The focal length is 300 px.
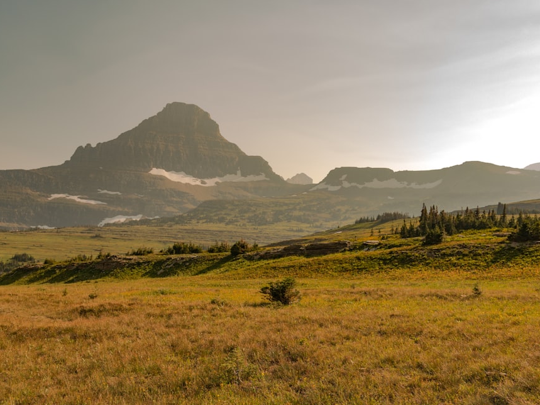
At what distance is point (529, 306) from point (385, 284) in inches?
604

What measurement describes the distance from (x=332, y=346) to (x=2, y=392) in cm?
1127

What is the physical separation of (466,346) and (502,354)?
3.81 ft

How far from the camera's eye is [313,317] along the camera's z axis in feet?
54.5

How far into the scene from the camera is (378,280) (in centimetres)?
3595

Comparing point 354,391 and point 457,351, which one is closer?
point 354,391

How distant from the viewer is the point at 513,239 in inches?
1629

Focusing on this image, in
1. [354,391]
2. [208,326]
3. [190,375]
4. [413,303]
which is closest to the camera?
[354,391]

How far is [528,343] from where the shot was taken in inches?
432

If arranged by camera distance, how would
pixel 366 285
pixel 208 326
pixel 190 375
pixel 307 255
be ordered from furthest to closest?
1. pixel 307 255
2. pixel 366 285
3. pixel 208 326
4. pixel 190 375

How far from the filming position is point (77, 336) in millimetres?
15033

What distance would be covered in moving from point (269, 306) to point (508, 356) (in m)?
13.7

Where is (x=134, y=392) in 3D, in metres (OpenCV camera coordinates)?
(-4.24, 5.98, 9.37)

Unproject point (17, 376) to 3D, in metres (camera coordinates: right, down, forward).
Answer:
(-8.93, 6.19, 10.59)

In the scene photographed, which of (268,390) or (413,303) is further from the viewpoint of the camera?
(413,303)

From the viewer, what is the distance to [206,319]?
57.1 ft

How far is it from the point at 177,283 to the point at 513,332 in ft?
125

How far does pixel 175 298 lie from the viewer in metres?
25.8

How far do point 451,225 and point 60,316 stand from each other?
8244cm

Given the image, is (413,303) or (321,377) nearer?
(321,377)

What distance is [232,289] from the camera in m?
32.5

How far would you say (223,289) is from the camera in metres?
32.8

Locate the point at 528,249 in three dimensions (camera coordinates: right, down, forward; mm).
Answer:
(32653, 6109, 37739)
